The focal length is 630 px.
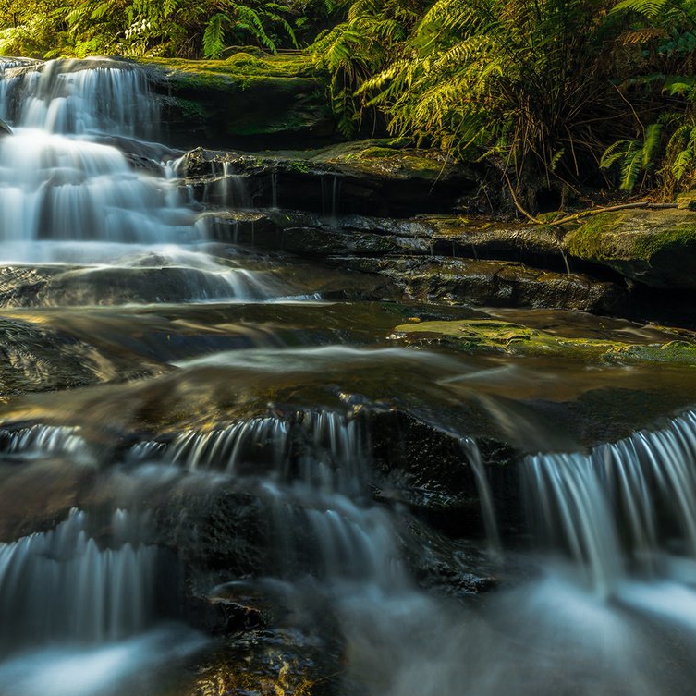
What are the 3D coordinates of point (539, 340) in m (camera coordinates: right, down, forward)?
(1.31, -0.05, 4.33)

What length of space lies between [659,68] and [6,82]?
28.0 ft

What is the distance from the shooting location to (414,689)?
1936 mm

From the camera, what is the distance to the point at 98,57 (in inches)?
370

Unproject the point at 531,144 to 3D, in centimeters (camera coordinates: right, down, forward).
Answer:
(206, -228, 712)

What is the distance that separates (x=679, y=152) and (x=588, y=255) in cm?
142

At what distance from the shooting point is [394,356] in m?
3.92

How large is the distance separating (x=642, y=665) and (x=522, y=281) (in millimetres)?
4374

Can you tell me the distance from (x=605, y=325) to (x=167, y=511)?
416 cm

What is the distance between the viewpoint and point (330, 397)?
116 inches

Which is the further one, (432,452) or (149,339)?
(149,339)

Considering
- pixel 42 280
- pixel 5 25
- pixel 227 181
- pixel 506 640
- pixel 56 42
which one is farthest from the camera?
pixel 5 25

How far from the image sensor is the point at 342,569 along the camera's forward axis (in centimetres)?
242

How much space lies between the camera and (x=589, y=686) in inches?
77.8

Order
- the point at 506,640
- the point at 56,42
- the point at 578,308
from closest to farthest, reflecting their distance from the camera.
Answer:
the point at 506,640 → the point at 578,308 → the point at 56,42

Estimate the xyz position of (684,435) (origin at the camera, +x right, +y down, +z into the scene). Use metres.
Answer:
(1.55, 0.40, 2.92)

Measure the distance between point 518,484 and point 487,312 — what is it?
313 centimetres

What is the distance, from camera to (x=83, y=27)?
11.7 metres

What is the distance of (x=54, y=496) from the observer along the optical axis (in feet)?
7.80

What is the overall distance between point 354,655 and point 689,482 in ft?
5.82

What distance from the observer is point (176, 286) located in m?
5.42

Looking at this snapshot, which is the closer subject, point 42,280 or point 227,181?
point 42,280

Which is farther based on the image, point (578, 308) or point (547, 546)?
point (578, 308)
